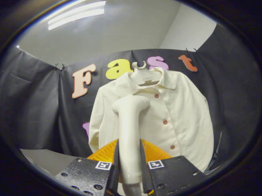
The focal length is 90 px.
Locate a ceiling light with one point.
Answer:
(77, 13)

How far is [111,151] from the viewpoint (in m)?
0.096

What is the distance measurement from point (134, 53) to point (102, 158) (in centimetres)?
100.6

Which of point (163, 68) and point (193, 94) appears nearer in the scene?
point (193, 94)

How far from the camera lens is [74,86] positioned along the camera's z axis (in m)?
0.687

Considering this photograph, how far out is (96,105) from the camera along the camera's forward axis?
0.290m

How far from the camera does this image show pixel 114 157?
0.082 metres

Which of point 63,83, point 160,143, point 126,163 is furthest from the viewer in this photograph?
point 63,83

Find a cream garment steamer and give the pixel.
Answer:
[128, 122]

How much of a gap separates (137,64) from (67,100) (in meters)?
0.745

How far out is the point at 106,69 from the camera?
0.751m

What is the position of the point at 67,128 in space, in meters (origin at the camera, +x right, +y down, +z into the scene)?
(-0.522, 0.285, 0.556)

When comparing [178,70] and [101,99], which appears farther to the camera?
[178,70]

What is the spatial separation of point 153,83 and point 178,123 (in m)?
0.184

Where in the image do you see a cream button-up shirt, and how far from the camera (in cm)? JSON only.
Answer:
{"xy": [180, 119], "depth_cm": 25.3}

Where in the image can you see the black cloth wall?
(33, 103)

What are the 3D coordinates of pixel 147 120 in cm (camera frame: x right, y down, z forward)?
(4.9, 7.6, 25.6)

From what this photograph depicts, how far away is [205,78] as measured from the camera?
684mm

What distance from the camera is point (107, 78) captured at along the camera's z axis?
70.9 cm

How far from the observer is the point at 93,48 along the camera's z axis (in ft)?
5.424

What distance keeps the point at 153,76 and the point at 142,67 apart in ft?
0.234

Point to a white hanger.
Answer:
(140, 74)
